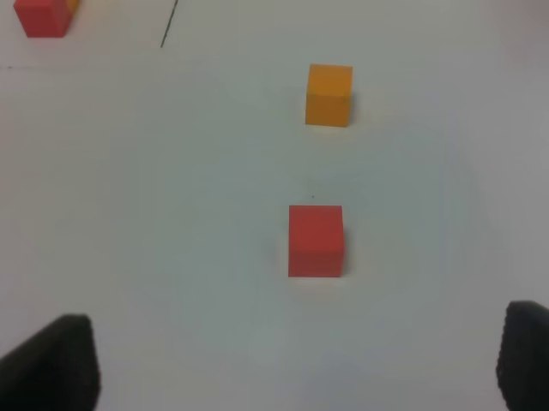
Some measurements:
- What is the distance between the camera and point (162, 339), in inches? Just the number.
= 14.4
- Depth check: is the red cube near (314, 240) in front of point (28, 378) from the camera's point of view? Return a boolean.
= False
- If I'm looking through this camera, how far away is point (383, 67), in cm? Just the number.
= 56.6
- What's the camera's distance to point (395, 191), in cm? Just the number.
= 45.7
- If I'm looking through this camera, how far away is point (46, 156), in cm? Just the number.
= 47.0
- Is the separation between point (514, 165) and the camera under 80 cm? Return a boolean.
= True
